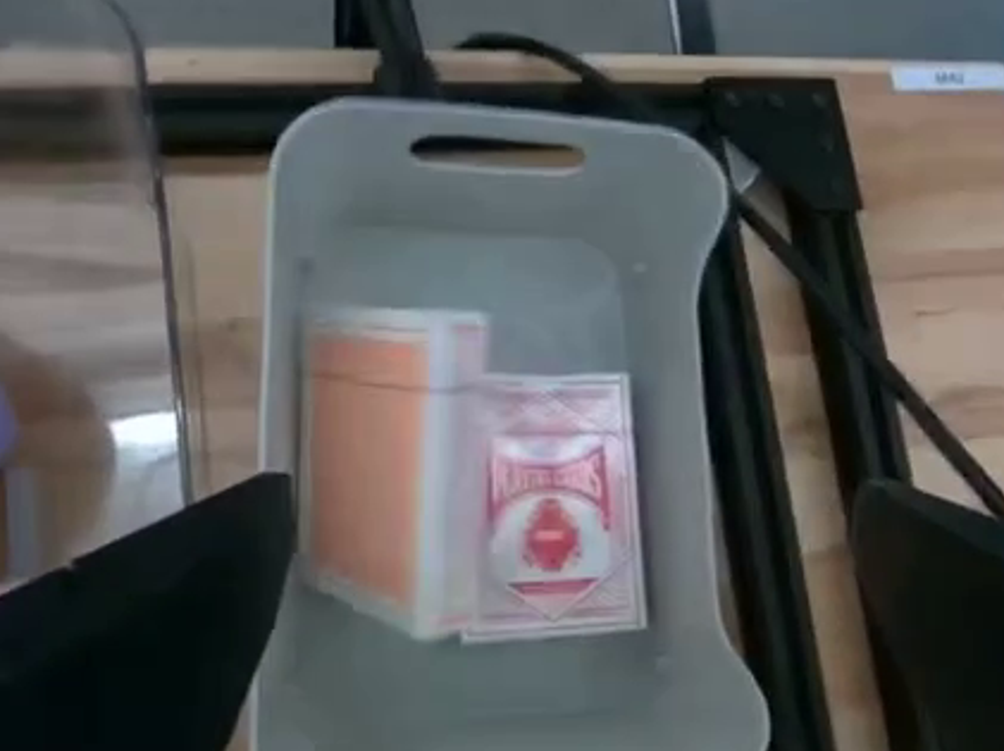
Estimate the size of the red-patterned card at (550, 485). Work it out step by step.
Physical size ≈ 8.5 cm
Edges: (548, 378), (554, 636)
Size in the image = √((554 - 548)² + (636 - 378)²) = 258 px
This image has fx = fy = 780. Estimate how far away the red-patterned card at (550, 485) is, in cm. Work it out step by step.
Distance from the camera = focal length · physical size / size in the image = 780 · 8.5 / 258 = 25.7 cm
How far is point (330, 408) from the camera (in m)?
0.252
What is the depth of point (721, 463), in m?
0.286
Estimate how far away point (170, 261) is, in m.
0.286
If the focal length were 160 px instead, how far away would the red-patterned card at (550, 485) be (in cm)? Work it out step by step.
Distance from the camera = focal length · physical size / size in the image = 160 · 8.5 / 258 = 5.3 cm
